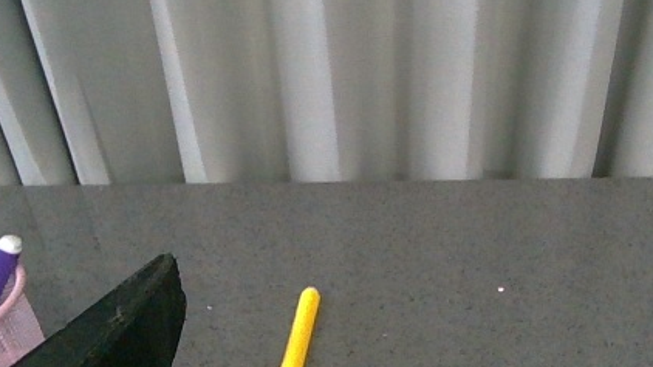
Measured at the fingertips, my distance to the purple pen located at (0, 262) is 37.5 centimeters.
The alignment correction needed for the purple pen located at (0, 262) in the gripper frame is 24.2 centimeters to the left and 18.9 centimeters down.
